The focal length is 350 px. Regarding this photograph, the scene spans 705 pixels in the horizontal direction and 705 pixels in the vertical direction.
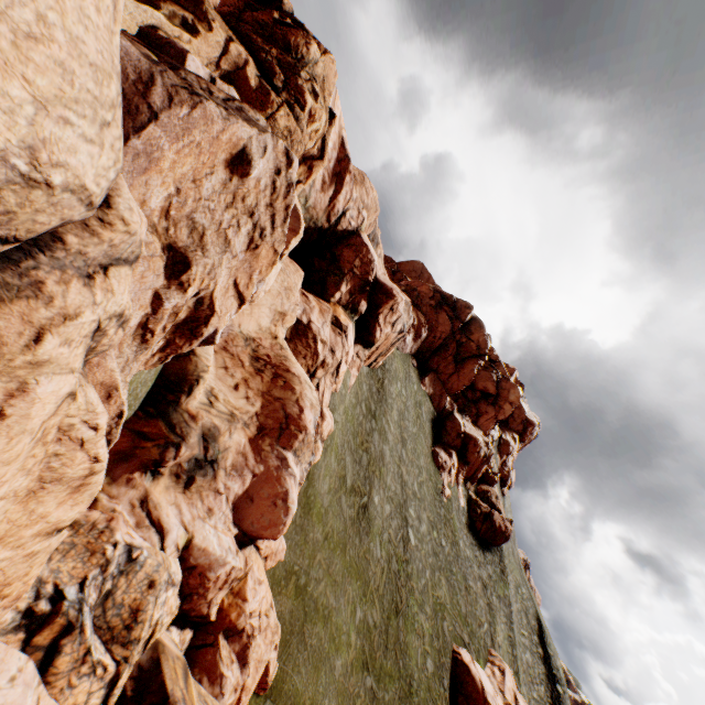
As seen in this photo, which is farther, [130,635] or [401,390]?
[401,390]

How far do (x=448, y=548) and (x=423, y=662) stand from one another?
1275 cm

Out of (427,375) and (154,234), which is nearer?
(154,234)

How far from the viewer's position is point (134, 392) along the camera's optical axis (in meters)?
8.81

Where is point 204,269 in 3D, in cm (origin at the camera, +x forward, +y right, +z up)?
(750, -315, 177)

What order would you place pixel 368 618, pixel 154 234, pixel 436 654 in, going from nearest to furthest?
1. pixel 154 234
2. pixel 368 618
3. pixel 436 654

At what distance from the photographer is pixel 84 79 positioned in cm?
241

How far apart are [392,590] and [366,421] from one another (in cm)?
1212

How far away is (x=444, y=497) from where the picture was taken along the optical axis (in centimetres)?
4128

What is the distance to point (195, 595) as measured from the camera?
9.70 m

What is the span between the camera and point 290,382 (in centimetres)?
1380

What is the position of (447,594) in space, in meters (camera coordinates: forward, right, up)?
(33.25, 8.99, -22.81)

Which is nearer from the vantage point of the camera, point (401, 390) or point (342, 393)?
point (342, 393)

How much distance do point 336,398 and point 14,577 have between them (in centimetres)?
1788

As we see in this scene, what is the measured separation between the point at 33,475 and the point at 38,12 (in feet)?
13.3

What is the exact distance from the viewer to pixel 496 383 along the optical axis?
197 feet

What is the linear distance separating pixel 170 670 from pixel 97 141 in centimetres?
1057

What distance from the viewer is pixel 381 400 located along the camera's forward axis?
3114cm

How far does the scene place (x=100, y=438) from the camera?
14.3 ft

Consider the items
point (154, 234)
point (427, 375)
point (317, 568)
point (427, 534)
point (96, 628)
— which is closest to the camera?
point (154, 234)

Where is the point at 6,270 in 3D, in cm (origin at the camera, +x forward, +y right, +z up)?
(290, -285, 68)

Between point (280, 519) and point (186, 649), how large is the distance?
15.4ft

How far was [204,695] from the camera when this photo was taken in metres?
10.4
